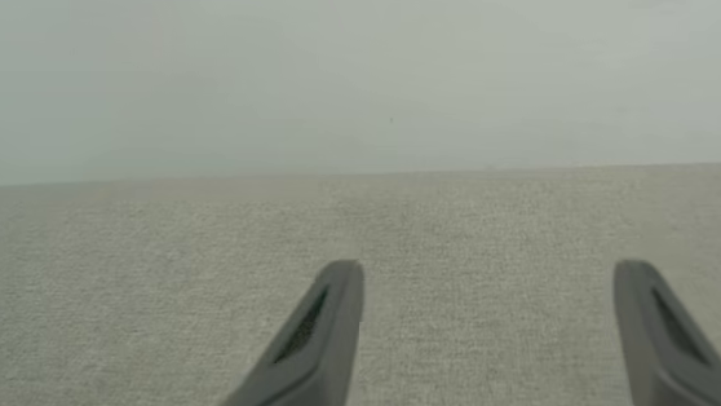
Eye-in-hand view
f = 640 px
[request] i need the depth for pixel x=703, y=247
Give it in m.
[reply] 0.291 meters.
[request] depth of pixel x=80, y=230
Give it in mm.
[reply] 384 millimeters.
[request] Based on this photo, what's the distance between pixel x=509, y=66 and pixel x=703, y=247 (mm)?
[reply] 310 millimeters.
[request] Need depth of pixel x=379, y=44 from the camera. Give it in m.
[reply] 0.576 meters.
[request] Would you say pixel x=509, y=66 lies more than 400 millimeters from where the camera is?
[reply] Yes.
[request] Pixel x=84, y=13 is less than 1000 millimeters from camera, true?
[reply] Yes.
